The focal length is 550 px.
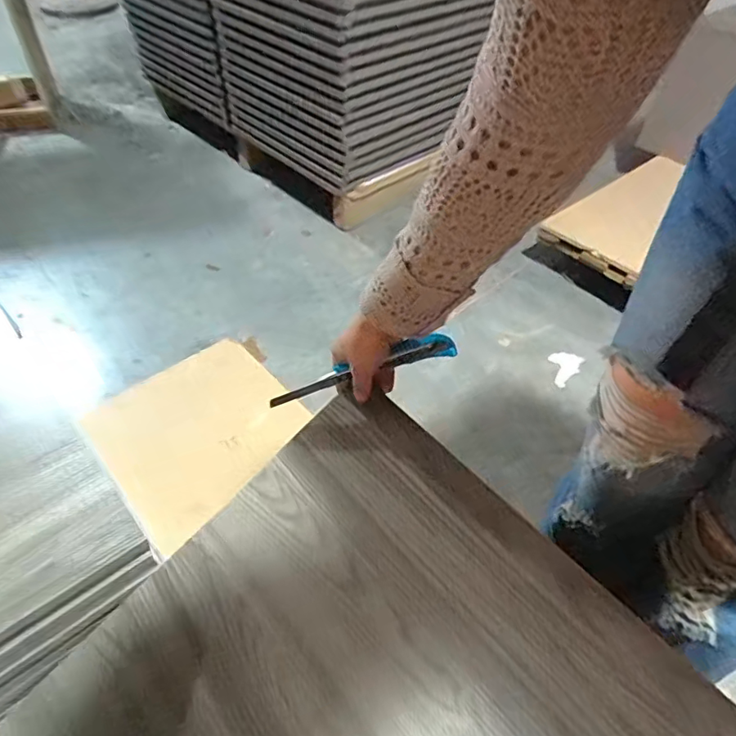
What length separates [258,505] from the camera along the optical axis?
0.590 metres

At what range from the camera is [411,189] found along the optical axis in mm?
1852

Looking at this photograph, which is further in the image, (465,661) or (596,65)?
(465,661)

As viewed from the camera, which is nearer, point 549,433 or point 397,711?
point 397,711

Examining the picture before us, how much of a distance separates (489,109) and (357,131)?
4.685ft

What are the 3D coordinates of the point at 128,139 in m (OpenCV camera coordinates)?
(-0.984, -0.940, 2.242)

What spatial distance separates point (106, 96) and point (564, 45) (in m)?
2.766

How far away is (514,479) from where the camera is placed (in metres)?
1.119

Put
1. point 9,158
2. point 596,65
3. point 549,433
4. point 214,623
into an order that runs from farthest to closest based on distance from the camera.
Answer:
1. point 9,158
2. point 549,433
3. point 214,623
4. point 596,65

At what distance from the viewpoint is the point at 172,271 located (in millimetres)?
1607

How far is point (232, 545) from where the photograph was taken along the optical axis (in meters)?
0.577

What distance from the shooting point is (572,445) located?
119.2 cm

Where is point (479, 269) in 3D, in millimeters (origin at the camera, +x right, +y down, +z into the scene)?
(87, -77, 426)

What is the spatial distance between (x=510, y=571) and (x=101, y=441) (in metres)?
0.718

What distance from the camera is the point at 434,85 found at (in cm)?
174.8

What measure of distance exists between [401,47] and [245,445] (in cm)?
125.6

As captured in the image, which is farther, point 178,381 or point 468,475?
point 178,381

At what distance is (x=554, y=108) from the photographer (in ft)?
0.928

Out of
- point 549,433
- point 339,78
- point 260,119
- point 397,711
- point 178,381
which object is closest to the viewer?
point 397,711

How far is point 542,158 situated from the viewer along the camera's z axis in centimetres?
32.2

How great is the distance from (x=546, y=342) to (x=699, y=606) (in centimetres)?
90.1

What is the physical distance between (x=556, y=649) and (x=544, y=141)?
411 millimetres

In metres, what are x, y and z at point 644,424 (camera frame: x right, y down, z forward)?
(0.271, 0.056, 0.535)
